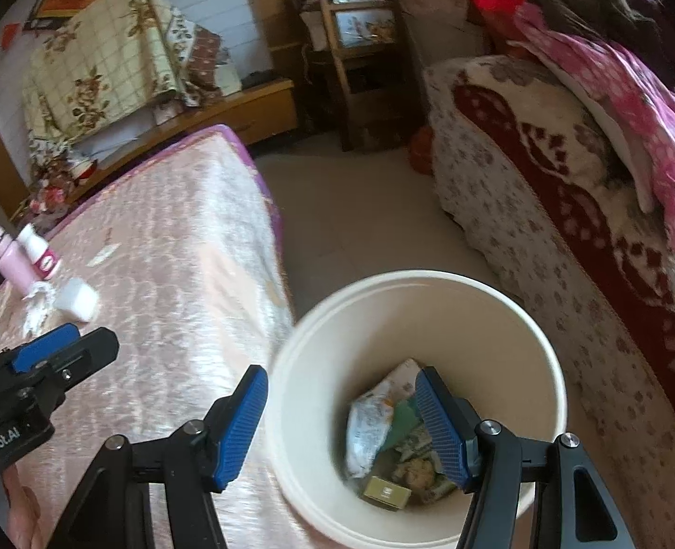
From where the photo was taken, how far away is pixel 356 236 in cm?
91.4

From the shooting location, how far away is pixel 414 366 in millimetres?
395

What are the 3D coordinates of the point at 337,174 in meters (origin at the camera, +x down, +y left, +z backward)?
(-0.430, -0.001, -1.200)

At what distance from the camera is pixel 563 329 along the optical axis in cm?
43.7

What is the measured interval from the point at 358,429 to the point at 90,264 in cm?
43.9

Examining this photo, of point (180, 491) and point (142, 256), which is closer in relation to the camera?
point (180, 491)

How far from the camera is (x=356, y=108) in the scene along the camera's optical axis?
111.6cm

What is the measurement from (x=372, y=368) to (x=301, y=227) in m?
0.696

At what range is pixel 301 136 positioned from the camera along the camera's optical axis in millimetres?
1536

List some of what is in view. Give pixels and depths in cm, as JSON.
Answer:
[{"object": "small gold box", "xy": [387, 493], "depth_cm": 27.1}, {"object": "pink quilted bed", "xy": [169, 262], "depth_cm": 25.2}, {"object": "cream bucket", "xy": [513, 319], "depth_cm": 23.9}, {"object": "snack wrapper", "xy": [372, 423], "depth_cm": 33.5}]

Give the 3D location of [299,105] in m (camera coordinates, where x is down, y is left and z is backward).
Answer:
(-0.963, 0.211, -1.437)

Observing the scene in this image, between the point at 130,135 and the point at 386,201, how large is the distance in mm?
1509

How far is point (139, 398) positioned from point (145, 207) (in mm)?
329

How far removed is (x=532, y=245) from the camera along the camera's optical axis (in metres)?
0.470

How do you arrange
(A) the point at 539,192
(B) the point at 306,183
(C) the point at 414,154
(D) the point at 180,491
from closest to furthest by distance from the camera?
1. (D) the point at 180,491
2. (A) the point at 539,192
3. (C) the point at 414,154
4. (B) the point at 306,183

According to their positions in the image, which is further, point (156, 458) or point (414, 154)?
point (414, 154)

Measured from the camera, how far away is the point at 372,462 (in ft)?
0.949

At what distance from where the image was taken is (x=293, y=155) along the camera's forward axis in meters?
1.420
